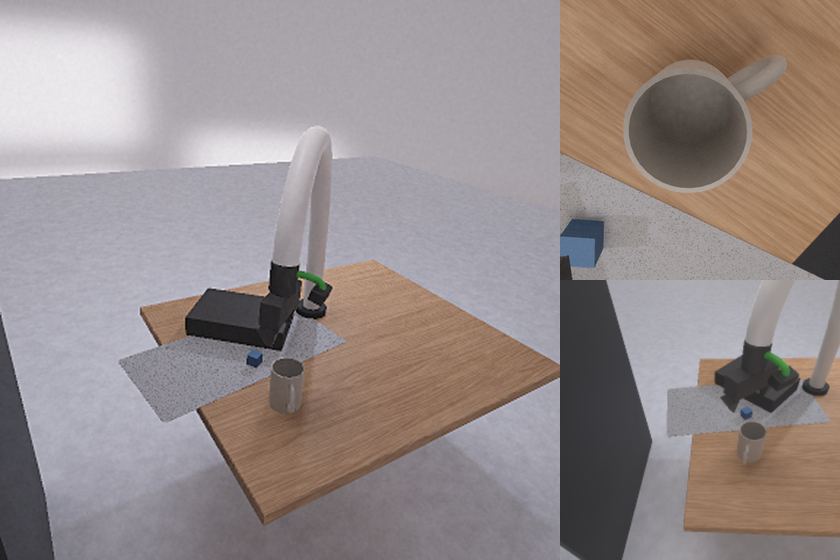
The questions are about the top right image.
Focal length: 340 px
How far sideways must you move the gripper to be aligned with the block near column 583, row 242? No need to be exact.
left 10 centimeters
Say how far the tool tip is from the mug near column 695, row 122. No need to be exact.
approximately 17 centimeters
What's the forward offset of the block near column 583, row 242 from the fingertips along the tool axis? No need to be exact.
approximately 15 centimeters
